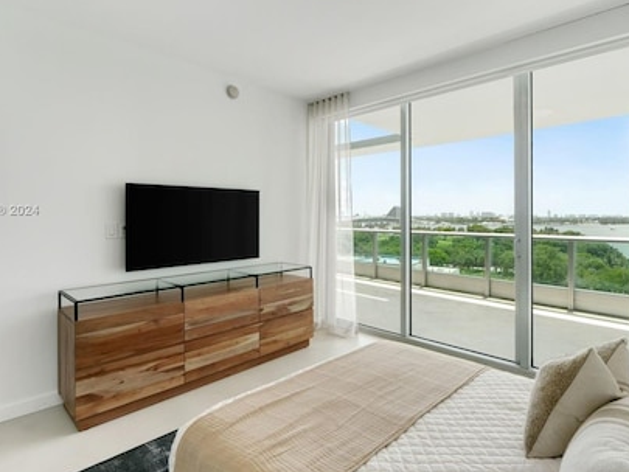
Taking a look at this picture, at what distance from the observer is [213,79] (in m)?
3.52

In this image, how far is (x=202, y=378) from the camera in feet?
10.1

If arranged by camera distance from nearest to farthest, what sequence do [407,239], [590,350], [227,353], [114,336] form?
[590,350], [114,336], [227,353], [407,239]

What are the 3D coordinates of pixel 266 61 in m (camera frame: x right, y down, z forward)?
(-0.41, -1.56, 3.26)

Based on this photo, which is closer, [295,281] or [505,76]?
[505,76]

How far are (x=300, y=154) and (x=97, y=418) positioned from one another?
305 cm

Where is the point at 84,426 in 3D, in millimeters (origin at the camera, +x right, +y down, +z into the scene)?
(-1408, 1163, 2512)

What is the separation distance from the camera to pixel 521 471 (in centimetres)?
122

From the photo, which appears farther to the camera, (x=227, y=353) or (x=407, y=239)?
(x=407, y=239)

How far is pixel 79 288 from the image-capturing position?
290 cm

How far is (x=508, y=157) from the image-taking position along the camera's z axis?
3025mm

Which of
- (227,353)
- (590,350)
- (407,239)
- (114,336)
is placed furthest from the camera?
(407,239)

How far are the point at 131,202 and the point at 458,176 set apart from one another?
2848 millimetres

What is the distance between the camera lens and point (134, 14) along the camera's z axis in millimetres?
2530

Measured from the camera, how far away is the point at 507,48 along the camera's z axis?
278 cm

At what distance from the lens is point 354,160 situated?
4116mm

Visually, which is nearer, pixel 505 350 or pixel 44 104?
pixel 44 104

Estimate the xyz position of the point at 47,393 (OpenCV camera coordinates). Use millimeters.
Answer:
(-1830, 1073, 2806)

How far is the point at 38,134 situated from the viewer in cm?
267

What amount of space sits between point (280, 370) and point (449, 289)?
199 cm

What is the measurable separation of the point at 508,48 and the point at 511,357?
2566 mm

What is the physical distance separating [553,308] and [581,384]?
217 cm

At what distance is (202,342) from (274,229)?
1.53 m
